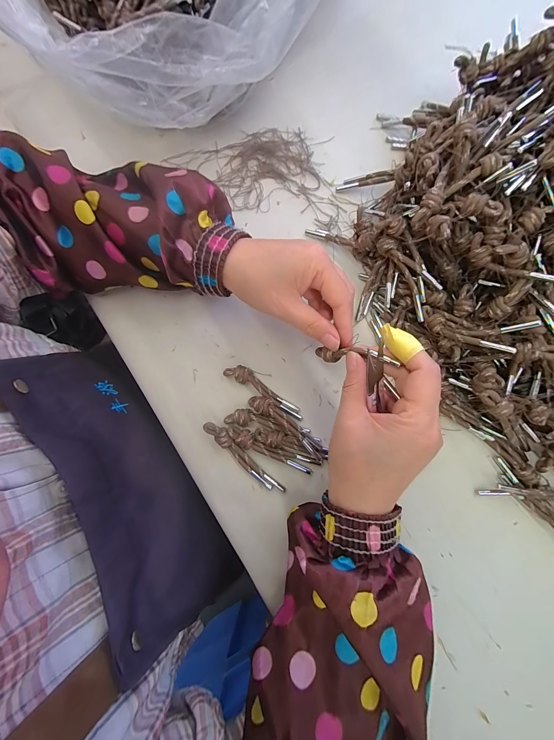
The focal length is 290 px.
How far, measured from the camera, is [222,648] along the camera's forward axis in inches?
28.10

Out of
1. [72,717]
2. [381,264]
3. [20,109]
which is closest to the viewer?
[72,717]

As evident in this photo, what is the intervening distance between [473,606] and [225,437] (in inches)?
10.15

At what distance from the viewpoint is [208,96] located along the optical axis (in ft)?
0.89

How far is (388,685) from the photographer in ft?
0.55

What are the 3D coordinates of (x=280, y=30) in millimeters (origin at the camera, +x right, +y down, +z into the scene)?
(3, -268, 229)

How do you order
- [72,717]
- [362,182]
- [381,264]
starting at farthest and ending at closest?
[362,182] > [381,264] > [72,717]

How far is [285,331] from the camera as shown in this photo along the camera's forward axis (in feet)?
0.98

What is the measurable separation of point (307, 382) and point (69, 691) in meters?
0.26

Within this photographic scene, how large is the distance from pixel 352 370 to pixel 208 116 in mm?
292

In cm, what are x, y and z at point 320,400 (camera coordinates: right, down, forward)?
(4.2, 3.0, 28.4)

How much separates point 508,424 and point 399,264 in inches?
6.56

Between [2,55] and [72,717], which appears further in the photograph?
[2,55]

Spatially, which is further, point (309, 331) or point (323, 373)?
point (323, 373)

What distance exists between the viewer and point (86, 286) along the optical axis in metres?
0.28

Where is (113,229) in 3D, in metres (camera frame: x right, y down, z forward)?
(-0.137, -0.117, 0.241)

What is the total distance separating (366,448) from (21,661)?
0.22 meters

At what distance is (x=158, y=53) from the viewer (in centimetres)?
22.6

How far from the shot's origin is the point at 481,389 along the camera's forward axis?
0.779 ft

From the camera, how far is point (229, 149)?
339 millimetres

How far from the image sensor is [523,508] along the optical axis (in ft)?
0.85

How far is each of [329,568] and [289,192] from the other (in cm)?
35.8

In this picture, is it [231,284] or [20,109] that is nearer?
[231,284]
